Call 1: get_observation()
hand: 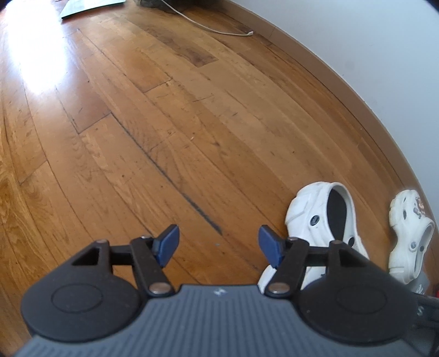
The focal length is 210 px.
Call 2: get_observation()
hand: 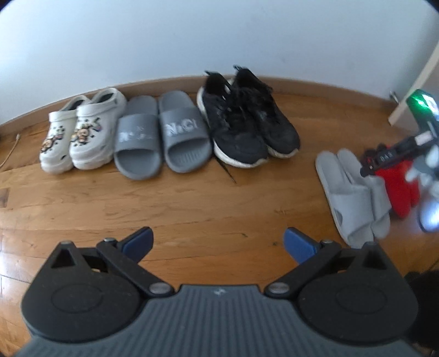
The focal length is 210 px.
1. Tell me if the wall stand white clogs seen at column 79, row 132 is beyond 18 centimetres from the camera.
yes
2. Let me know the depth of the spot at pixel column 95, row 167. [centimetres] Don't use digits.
thirty-eight centimetres
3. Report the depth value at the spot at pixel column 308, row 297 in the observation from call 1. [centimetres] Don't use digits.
five centimetres
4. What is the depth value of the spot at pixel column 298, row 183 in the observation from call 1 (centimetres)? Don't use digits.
thirty centimetres
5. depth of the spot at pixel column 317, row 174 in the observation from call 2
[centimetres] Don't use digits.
forty-seven centimetres
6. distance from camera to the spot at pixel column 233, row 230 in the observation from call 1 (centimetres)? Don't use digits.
twenty-five centimetres
